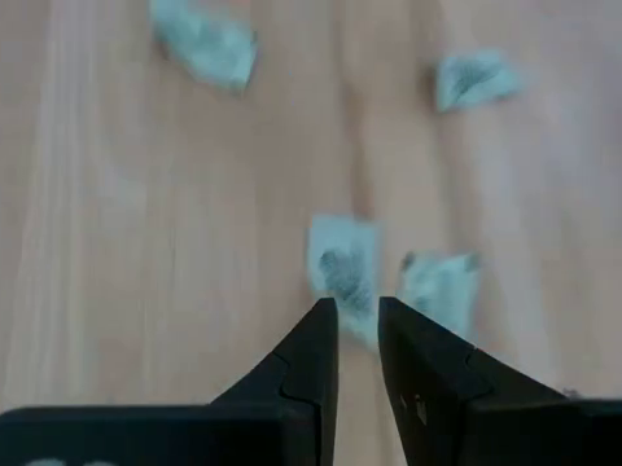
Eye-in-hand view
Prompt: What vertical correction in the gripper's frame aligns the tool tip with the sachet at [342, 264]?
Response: 0.8 inches down

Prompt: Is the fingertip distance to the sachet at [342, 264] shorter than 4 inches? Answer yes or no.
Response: Yes

